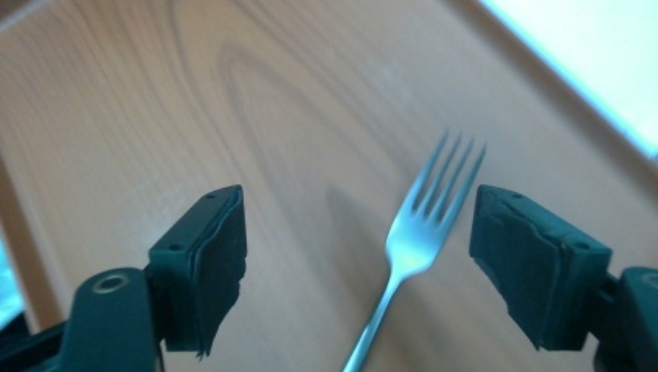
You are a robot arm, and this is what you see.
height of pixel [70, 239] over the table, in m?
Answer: It's 0.000 meters up.
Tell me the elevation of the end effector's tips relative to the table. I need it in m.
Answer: I'd estimate 0.050 meters.
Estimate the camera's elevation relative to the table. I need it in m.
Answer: The camera is at 0.161 meters.
